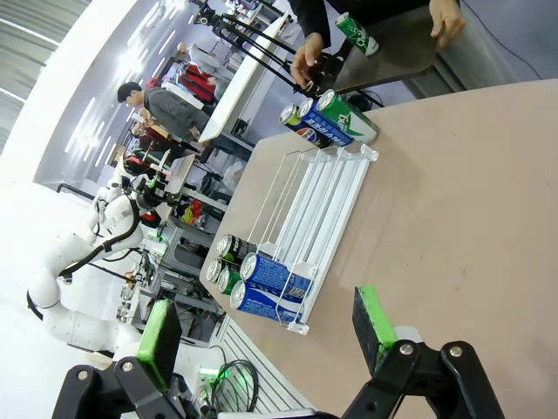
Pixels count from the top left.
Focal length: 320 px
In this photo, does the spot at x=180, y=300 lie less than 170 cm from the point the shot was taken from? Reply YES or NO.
NO
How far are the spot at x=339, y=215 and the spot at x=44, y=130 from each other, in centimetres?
approx 410.9 cm
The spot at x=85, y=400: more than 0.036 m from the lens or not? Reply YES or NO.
YES
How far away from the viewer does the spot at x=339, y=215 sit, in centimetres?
That's 61.5 cm.
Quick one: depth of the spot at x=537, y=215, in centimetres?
The spot at x=537, y=215 sits about 29.3 cm away.
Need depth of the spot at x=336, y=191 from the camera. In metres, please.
That's 0.652 m.
